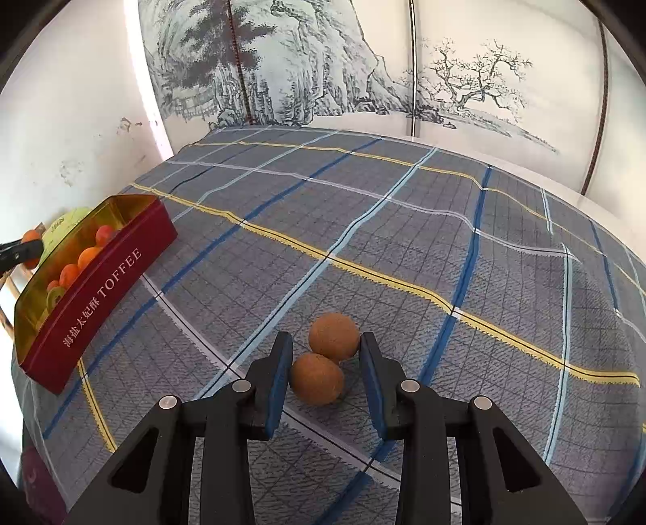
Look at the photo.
Query: Figure out whether the surface at [268, 186] or the surface at [431, 77] is nearer the camera.
Result: the surface at [268, 186]
Query: Am I right that the surface at [457, 166] is closer to the camera than the surface at [188, 281], or not?
Result: nope
Query: how far is the surface at [431, 77] from the surface at [188, 281] in real life
Result: 627 mm
Query: Ranking the surface at [308, 284] and the surface at [458, 204] by distance from the camera, which comes out farther?
Result: the surface at [458, 204]
Query: What is the distance between the camera and the surface at [446, 211]?
Result: 227 mm
